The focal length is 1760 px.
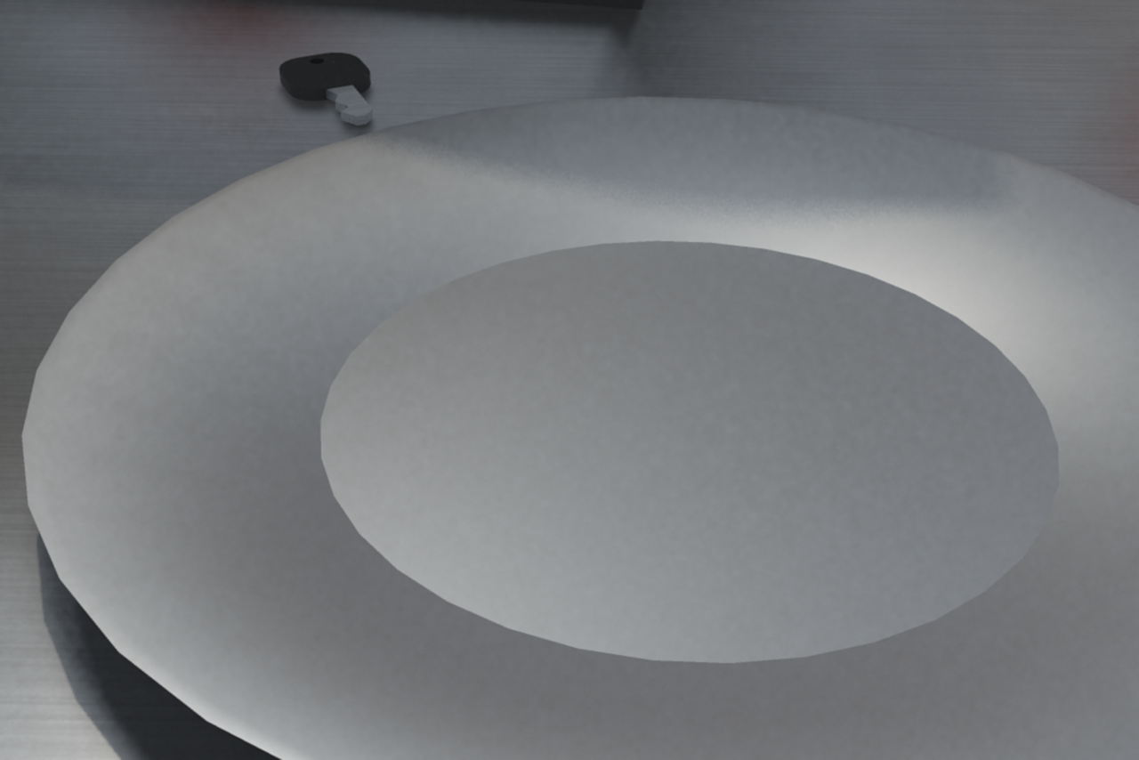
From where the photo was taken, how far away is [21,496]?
0.324 m

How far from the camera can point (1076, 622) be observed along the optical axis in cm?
28.3

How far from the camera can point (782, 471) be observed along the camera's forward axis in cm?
32.7

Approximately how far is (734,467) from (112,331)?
124mm

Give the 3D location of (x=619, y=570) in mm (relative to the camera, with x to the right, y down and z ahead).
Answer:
(9, 33, 302)

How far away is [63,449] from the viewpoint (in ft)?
1.017

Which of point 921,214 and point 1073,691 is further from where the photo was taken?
point 921,214

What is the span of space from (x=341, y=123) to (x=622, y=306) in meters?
0.123

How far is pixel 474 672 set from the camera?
0.272 meters

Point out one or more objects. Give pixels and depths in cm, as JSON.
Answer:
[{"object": "plate", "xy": [617, 444], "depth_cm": 33.3}]

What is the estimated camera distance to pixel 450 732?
0.839ft

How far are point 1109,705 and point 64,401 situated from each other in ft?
0.619

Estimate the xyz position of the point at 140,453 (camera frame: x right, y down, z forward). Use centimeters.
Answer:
(-7.7, 1.3, 31.4)

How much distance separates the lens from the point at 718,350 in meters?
0.362

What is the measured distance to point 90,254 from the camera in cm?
40.1

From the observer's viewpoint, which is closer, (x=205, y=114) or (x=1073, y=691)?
(x=1073, y=691)

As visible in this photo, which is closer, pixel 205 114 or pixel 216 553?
pixel 216 553

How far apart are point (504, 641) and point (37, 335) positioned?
0.144m
